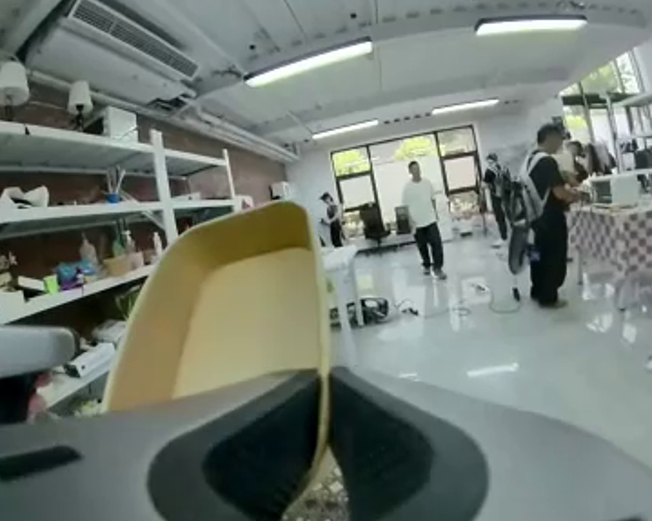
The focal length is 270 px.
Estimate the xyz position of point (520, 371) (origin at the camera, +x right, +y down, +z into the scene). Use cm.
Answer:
(120.7, 71.8, 147.5)

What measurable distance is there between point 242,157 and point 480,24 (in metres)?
3.83

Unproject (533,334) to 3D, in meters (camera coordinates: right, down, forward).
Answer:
(1.544, 0.591, 1.768)

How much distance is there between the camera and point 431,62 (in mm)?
3020

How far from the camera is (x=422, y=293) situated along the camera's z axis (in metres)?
3.15

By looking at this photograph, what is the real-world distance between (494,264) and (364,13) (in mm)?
3454

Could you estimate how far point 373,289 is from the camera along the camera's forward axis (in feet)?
12.06

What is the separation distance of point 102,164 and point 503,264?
4.56 meters

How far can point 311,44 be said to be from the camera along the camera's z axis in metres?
2.27

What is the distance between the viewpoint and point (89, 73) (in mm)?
1409

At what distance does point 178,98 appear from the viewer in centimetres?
238.1

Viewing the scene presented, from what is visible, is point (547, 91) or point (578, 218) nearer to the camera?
point (578, 218)

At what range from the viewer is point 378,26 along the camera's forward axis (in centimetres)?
210.2

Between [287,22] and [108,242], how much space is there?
96.85 inches

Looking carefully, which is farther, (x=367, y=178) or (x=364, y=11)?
(x=367, y=178)

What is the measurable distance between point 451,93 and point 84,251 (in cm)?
504.9

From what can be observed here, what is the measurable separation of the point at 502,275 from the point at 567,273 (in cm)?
76.8

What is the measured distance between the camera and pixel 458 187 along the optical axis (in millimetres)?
4968

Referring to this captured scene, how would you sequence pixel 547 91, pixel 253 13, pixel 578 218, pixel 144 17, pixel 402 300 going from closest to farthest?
pixel 144 17, pixel 253 13, pixel 578 218, pixel 402 300, pixel 547 91

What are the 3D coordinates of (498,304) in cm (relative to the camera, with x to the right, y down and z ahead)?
(164.0, 44.3, 238.2)

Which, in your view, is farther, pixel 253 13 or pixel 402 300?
pixel 402 300

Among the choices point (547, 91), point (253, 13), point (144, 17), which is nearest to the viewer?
point (144, 17)

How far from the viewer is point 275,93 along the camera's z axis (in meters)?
3.35
